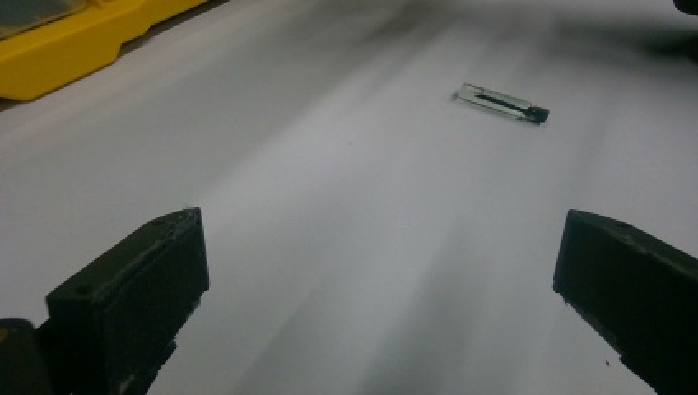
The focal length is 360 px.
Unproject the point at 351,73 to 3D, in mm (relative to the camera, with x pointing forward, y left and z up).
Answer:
(226, -1, 79)

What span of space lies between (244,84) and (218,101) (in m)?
0.020

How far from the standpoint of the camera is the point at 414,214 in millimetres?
166

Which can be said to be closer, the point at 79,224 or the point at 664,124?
the point at 79,224

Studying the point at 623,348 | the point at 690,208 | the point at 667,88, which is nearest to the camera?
the point at 623,348

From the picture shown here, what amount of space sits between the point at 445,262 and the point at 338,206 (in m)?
0.053

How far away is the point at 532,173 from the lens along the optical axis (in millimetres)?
188

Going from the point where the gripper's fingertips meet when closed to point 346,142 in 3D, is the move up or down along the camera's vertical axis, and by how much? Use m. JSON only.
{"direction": "up", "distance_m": 0.037}

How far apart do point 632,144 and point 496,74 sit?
0.298 ft

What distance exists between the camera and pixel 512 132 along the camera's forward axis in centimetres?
20.6

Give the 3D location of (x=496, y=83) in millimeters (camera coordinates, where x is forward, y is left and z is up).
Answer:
(234, -96, 75)

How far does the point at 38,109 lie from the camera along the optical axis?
183mm

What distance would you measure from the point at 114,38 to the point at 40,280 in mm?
144

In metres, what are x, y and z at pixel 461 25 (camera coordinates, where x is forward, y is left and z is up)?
(0.275, -0.087, 0.134)

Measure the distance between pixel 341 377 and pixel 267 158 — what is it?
105 millimetres

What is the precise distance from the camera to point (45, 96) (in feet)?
0.620

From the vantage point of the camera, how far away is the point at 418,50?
249 mm

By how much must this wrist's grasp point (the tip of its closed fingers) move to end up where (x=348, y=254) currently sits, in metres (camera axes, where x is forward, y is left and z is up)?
(0.037, 0.010, -0.016)

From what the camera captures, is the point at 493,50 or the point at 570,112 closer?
the point at 570,112

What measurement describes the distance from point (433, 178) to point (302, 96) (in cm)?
9.0

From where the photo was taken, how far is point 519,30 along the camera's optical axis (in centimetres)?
27.9

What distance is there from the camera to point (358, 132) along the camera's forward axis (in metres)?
0.195

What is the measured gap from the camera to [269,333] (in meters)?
0.129

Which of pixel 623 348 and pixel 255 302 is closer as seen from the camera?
pixel 623 348

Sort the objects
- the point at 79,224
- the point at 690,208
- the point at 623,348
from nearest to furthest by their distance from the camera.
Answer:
1. the point at 623,348
2. the point at 79,224
3. the point at 690,208

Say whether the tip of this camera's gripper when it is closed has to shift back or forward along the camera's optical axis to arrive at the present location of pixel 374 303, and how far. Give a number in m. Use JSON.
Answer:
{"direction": "forward", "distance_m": 0.026}

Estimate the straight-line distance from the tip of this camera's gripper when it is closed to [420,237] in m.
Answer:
0.051
